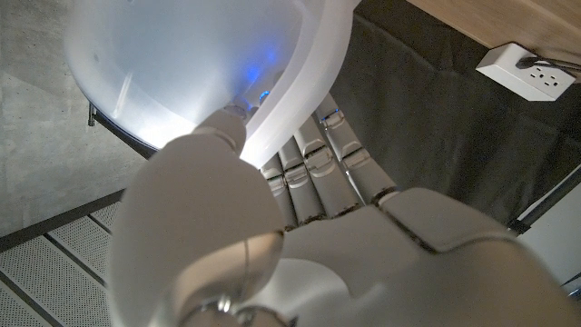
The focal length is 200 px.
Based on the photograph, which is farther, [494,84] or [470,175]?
[470,175]

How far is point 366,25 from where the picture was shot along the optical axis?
51.7cm

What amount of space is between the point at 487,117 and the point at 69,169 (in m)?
1.800

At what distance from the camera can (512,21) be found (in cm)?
37.6

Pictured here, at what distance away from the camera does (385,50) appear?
1.706 feet

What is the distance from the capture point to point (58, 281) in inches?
38.25

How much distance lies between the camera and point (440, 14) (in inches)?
18.38

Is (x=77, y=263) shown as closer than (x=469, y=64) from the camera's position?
No

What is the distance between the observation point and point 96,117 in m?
0.960

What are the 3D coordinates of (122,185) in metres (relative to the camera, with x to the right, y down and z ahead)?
(-1.229, 0.116, 1.513)

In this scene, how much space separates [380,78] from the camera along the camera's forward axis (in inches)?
21.13

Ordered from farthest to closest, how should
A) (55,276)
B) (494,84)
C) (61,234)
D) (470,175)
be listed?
(61,234) > (55,276) > (470,175) > (494,84)

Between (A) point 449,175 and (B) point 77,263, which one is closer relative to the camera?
(A) point 449,175

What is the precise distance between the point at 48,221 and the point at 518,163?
2046 mm

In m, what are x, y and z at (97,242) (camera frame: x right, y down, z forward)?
(-1.097, 0.396, 1.176)

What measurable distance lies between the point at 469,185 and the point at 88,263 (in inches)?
66.79

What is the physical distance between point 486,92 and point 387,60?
24.4cm

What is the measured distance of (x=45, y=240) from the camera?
41.94 inches

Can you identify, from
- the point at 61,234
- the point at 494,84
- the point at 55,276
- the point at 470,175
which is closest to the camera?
the point at 494,84

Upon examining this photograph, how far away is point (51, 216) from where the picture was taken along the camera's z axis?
115.5 cm

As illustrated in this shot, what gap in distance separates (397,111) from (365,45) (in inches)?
7.06

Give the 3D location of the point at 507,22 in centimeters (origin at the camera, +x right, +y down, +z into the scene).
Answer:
(42.0, -25.5, 38.3)

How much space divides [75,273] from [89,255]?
0.105 meters
